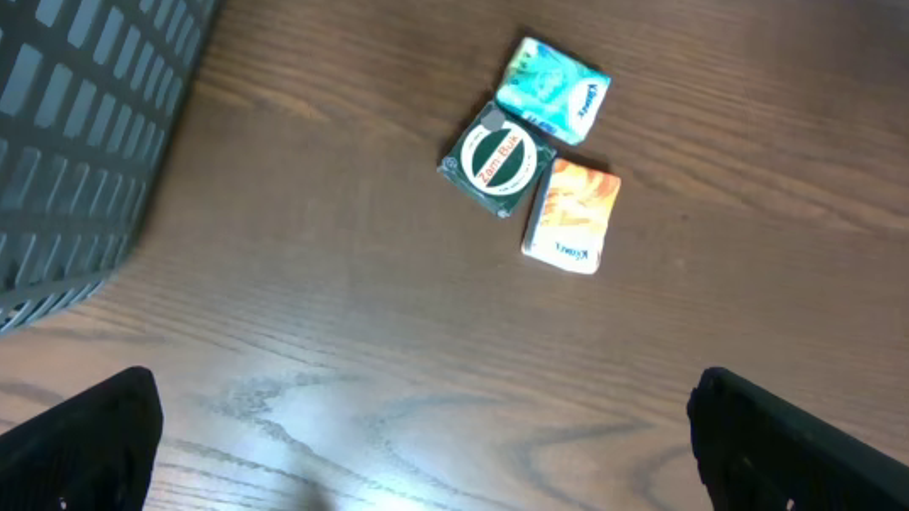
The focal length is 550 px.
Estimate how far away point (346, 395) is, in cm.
40.4
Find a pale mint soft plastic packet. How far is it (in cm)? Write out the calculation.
Pixel: (554, 90)
Edge pixels: (508, 69), (596, 113)
Apparent size = √((596 - 508)² + (113 - 69)²) = 98 px
Actual size ≈ 7.2 cm
Depth = focal length · actual size / apparent size = 550 · 7.2 / 98 = 40.4 cm
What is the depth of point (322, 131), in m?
0.418
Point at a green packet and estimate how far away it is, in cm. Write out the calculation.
Pixel: (496, 161)
Edge pixels: (463, 133), (531, 187)
Apparent size = √((531 - 463)² + (187 - 133)²) = 87 px
Actual size ≈ 6.3 cm
Depth = focal length · actual size / apparent size = 550 · 6.3 / 87 = 39.8 cm
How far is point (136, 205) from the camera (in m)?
0.373
